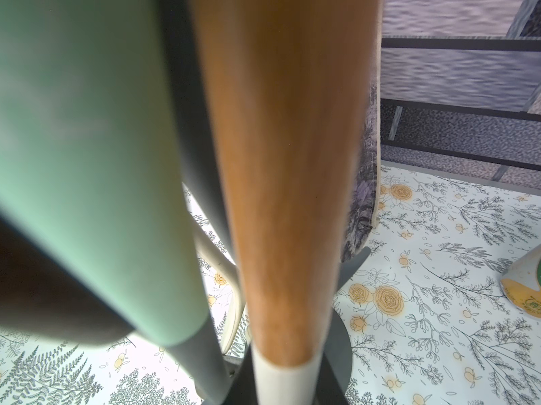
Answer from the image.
Estimate depth: point [525, 296].
A) 18.4 centimetres
B) 26.5 centimetres
C) 12.8 centimetres
D) 38.2 centimetres
B) 26.5 centimetres
What's the z-distance of point [362, 309] from the camera?
A) 16.1 centimetres
B) 31.8 centimetres
C) 8.1 centimetres
B) 31.8 centimetres
How far are point [512, 281] and point [467, 324] from each other?
A) 3.9 centimetres
B) 1.9 centimetres
C) 7.9 centimetres
D) 16.0 centimetres
C) 7.9 centimetres
How far into the scene is point [512, 281], counting from the camera?
A) 28.2 centimetres
B) 45.9 centimetres
A) 28.2 centimetres
Tell me the distance from the viewpoint to point [503, 51].
A) 51.0 centimetres
B) 32.0 centimetres
B) 32.0 centimetres
